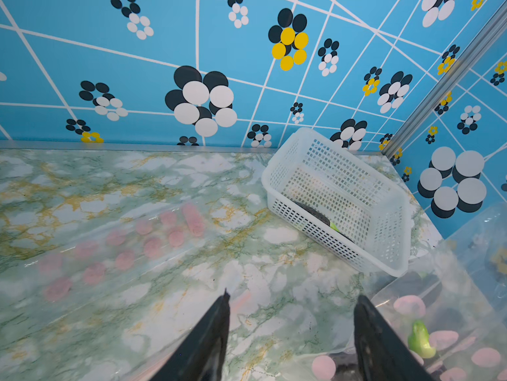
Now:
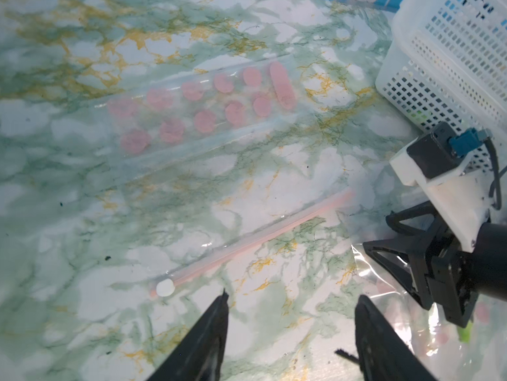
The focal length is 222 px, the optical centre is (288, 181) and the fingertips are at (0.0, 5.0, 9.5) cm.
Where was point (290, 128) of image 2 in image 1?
[199, 251]
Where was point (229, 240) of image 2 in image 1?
[136, 364]
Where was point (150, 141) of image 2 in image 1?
[72, 285]
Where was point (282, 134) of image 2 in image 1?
[192, 257]
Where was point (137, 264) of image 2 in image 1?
out of view
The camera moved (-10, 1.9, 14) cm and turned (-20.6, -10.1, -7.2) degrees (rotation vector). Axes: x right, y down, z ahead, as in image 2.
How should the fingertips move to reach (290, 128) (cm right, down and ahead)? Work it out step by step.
Same point in image 1: (199, 251)
Lens distortion: small
Corrected for the turn = (199, 251) rotated by (20.6, 10.1, 7.2) degrees = (242, 159)
Shift in x = 242 - 290 = -48 px
Pixels from centre = 242 - 288 = -46 px
Depth = (focal length × move right - pixels from centre × move ahead) / shift = (222 × (-10) - (-46) × 14) / (-48) = (-2220 - (-644)) / (-48) = -1576 / (-48) = 32.8 cm
Right of the camera ≈ 0.3 cm
Down from the camera ≈ -7.4 cm
From the fingertips = (right, down, depth) - fingertips = (0.3, -7.4, 32.8) - (0.0, 5.0, 9.5) = (0.3, -12.4, 23.3) cm
Between the fingers? no
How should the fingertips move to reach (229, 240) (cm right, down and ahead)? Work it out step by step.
Same point in image 1: (136, 364)
Lens distortion: small
Corrected for the turn = (136, 364) rotated by (20.6, 10.1, 7.2) degrees = (195, 235)
Shift in x = 195 - 229 = -34 px
Pixels from centre = 195 - 288 = -93 px
Depth = (focal length × move right - pixels from centre × move ahead) / shift = (222 × (-10) - (-93) × 14) / (-34) = (-2220 - (-1302)) / (-34) = -918 / (-34) = 27.0 cm
Right of the camera ≈ -7.2 cm
Down from the camera ≈ 6.8 cm
From the fingertips = (right, down, depth) - fingertips = (-7.2, 6.8, 27.0) - (0.0, 5.0, 9.5) = (-7.2, 1.8, 17.5) cm
Between the fingers? no
